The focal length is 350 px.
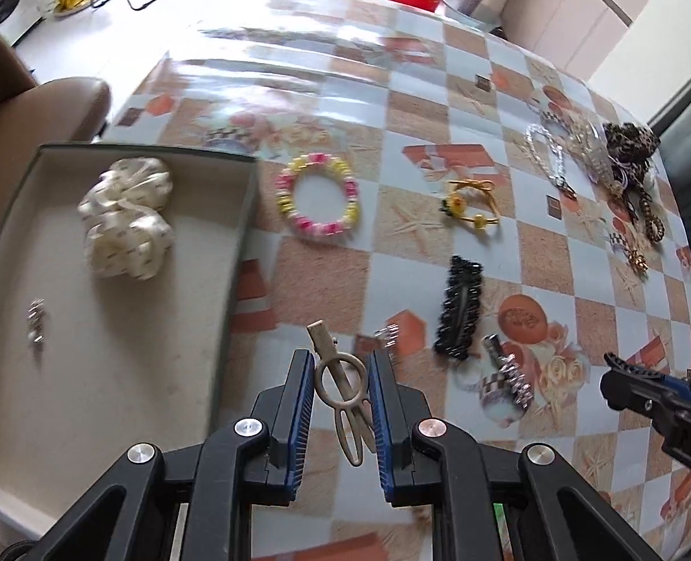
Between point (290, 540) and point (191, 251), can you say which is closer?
point (290, 540)

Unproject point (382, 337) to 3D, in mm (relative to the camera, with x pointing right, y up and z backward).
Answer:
(25, -39, -239)

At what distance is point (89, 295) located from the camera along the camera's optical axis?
0.205 m

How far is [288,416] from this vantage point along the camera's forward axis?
8.7 centimetres

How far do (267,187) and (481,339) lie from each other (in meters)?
0.201

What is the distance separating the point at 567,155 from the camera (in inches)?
13.80

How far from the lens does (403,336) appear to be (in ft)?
0.792

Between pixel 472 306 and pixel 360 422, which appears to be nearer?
pixel 360 422

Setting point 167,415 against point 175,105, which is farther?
point 175,105

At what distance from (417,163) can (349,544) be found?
0.305 metres

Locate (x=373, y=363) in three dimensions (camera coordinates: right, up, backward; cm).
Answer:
(0.9, -2.7, -11.4)

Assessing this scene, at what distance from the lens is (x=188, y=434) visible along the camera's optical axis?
0.191 metres

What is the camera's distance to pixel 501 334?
0.254 meters

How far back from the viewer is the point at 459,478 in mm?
63

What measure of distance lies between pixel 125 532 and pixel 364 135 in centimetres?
31.6

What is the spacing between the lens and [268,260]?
0.244 metres

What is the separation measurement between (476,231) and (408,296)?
8.9cm

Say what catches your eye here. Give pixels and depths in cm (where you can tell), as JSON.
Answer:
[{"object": "pink-yellow bead bracelet", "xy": [317, 198]}, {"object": "beige hair clip", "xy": [341, 389]}, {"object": "silver star clip", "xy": [508, 371], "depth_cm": 24.0}, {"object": "cream dotted scrunchie", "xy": [129, 215], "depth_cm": 19.7}, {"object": "grey tray", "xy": [233, 245]}, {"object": "black beaded barrette", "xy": [460, 308], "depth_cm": 24.7}]
